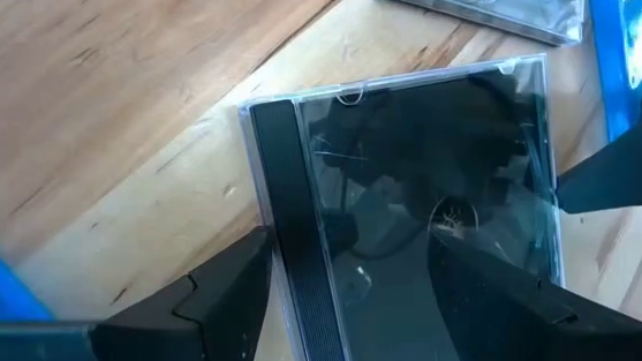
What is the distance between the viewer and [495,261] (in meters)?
0.083

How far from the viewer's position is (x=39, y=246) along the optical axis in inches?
3.40

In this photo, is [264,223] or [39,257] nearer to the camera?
[39,257]

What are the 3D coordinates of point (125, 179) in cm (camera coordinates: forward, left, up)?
(9.5, 5.0, 0.0)

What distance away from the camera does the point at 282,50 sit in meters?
0.116

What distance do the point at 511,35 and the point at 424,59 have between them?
0.200 feet

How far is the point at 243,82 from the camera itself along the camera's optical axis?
4.35 inches

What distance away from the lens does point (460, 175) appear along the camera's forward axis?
5.79 inches

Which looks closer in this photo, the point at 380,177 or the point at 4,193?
the point at 4,193

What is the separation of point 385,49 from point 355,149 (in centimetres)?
4.3

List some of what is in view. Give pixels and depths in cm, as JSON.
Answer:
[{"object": "case", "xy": [415, 204], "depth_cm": 14.0}]

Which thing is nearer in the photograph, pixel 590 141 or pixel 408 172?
pixel 408 172

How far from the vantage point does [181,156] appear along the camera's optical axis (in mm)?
102

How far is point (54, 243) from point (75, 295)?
1.4 centimetres

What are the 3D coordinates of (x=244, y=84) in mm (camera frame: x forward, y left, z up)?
(111, 22, 28)

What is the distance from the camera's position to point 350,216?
0.420 ft

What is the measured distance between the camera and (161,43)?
9.8 cm

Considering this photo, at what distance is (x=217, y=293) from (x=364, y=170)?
7.6 cm
